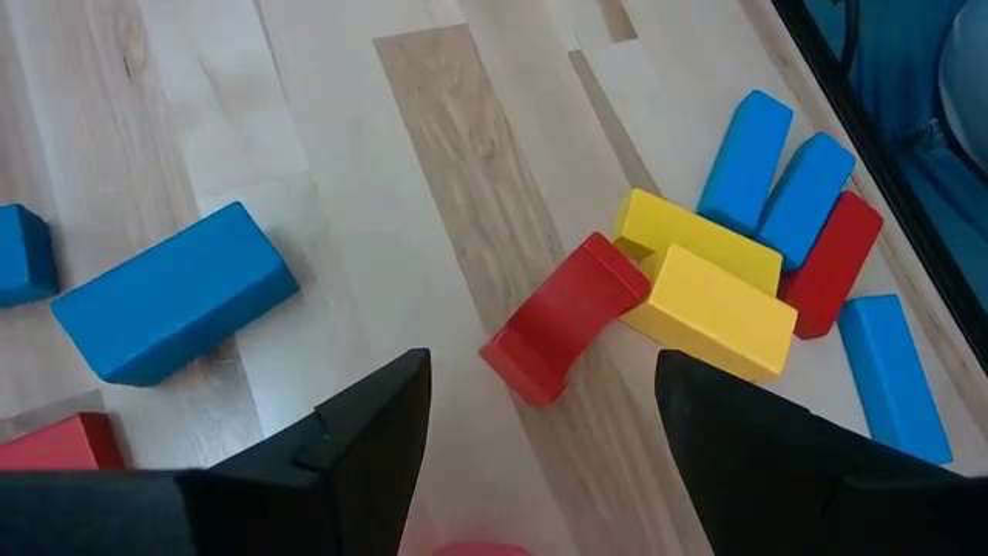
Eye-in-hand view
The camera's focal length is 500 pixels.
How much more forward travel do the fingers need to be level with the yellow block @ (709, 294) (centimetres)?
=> Around 8.2 centimetres forward.
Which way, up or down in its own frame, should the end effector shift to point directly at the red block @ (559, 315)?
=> It's down.
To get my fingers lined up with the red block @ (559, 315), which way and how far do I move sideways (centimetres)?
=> Maybe 1.4 centimetres to the right.
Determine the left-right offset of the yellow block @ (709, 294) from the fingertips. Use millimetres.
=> Around 71 millimetres to the right.
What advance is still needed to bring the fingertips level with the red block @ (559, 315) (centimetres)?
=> 8.5 centimetres ahead.
